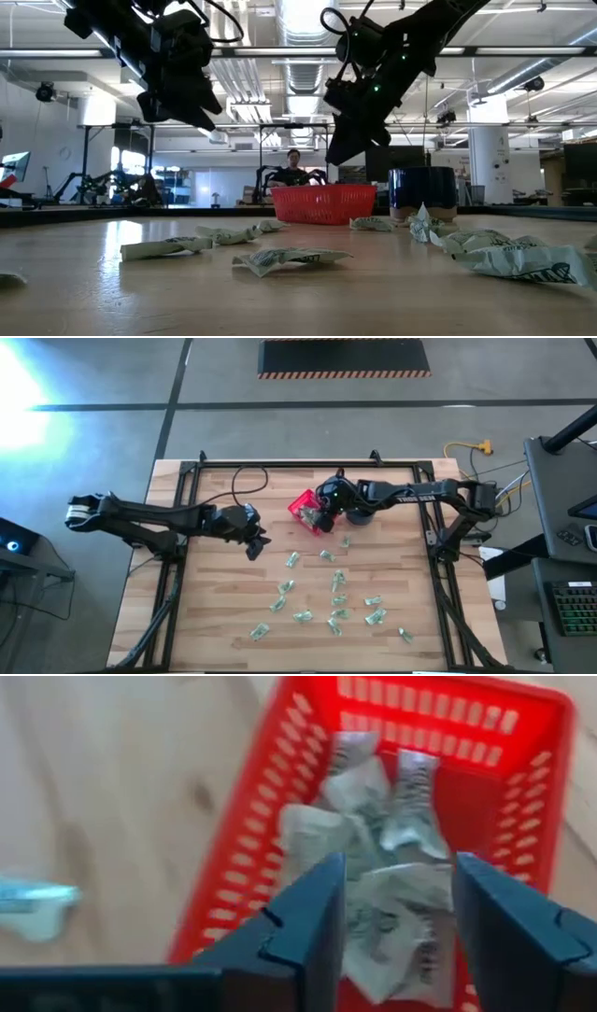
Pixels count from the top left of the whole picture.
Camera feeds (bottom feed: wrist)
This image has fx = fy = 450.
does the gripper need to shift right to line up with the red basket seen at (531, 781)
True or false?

true

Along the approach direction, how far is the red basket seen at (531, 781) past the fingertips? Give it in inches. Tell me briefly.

3.0 inches along the approach axis.

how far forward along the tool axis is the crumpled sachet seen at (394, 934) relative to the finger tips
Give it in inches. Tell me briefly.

Roughly 1.8 inches.

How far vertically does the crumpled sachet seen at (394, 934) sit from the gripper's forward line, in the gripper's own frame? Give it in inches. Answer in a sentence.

That's 2.0 inches down, gripper frame.

